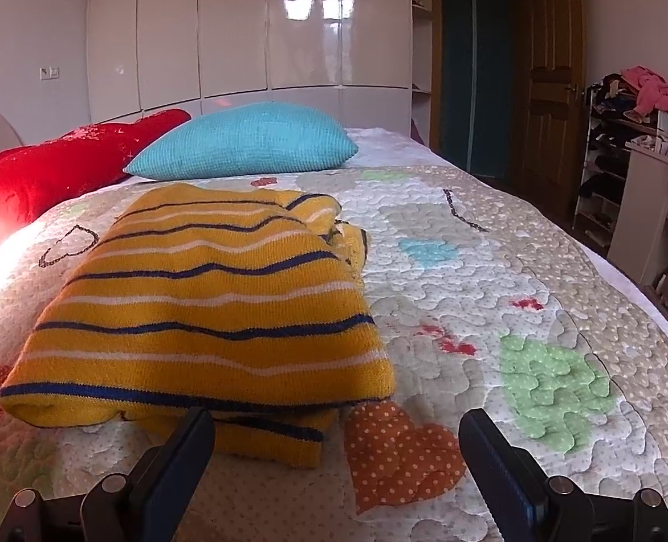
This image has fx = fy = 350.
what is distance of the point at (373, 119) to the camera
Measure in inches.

Depth: 78.9 inches.

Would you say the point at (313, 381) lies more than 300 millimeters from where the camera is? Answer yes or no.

No.

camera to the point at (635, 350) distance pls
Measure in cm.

Around 17.8 centimeters.

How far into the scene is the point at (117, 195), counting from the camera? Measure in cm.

That's 54.4 centimeters.

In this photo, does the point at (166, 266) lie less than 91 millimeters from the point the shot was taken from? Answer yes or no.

No.

